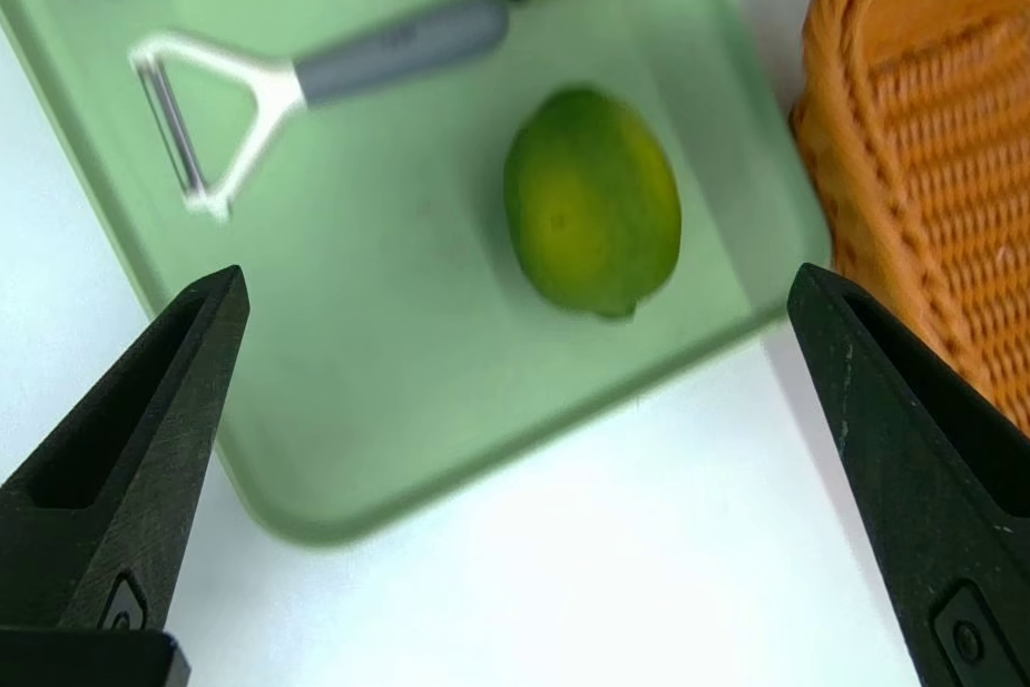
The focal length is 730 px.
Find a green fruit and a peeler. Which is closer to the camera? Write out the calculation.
Green fruit: pixel (594, 199), depth ≈ 24.4 cm
Peeler: pixel (444, 35), depth ≈ 27.9 cm
Comparison: 24.4 < 27.9
Closer to the camera: green fruit
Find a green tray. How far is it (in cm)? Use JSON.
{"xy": [415, 369], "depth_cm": 29.8}
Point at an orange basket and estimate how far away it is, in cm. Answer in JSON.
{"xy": [979, 107], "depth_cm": 32.7}
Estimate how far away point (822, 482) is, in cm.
33.4
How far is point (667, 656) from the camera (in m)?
0.319
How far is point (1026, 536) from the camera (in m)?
0.075
